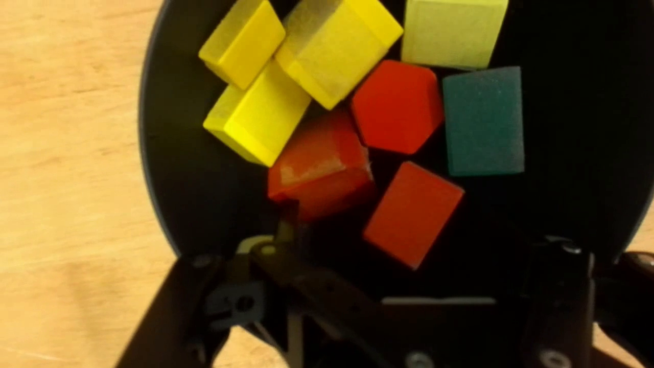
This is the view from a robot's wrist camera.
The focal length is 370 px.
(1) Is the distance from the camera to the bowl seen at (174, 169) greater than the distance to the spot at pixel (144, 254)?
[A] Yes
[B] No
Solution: [B]
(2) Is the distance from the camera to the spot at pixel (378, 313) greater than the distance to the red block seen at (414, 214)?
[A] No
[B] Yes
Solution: [A]
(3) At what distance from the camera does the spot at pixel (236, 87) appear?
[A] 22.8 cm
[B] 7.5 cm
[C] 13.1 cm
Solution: [C]
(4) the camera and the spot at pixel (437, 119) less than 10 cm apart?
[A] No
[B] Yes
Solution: [A]
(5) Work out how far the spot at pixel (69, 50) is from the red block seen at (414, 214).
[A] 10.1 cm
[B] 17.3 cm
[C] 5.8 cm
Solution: [B]
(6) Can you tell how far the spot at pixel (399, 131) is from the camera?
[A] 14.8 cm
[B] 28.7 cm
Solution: [A]
